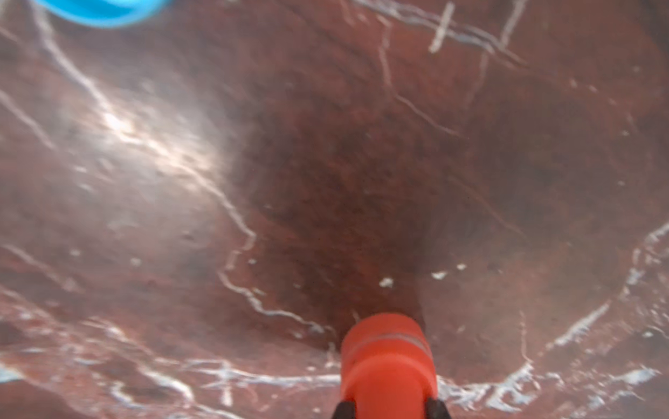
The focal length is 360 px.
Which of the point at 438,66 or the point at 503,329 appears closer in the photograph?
the point at 438,66

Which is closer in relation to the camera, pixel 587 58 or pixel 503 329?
pixel 587 58

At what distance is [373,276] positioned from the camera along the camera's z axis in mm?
99

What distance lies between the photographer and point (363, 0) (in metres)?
0.071

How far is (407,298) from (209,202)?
0.058m

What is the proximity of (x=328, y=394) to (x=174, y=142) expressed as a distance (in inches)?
3.27

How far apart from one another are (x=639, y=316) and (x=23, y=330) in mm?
182

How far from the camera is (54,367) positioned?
0.348 feet

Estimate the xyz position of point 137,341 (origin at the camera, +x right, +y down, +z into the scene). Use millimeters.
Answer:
(-51, 32, 104)

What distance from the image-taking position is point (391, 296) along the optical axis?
4.04 inches

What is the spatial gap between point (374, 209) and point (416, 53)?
0.116 ft

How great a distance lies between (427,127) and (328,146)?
0.023 meters

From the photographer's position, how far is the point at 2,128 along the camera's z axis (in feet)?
0.263

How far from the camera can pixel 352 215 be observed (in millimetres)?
91

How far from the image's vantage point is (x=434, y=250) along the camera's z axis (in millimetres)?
97

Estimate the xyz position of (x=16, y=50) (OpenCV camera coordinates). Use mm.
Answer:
(-56, -27, 74)

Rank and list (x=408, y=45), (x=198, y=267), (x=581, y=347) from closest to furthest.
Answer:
(x=408, y=45), (x=198, y=267), (x=581, y=347)

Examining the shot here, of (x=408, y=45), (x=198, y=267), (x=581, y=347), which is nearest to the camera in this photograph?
(x=408, y=45)

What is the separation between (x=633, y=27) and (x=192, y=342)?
0.132 meters

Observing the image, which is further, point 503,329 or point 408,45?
point 503,329

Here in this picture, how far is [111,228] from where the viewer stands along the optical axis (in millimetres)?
90

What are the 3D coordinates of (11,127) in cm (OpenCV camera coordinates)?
(-6.1, -1.5, 8.0)

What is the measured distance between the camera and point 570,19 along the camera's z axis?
7.3cm
